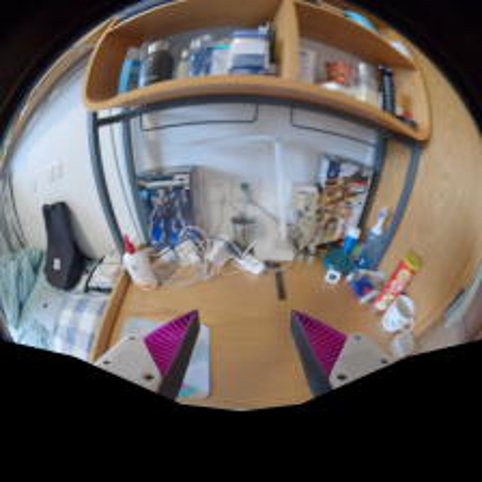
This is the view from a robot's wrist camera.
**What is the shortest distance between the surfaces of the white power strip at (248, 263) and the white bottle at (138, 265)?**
263 mm.

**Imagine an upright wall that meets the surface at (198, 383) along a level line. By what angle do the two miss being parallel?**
89°.

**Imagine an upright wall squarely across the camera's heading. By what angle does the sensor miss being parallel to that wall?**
38°.

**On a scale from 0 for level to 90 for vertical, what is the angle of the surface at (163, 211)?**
90°.

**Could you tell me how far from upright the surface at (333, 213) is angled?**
2°.

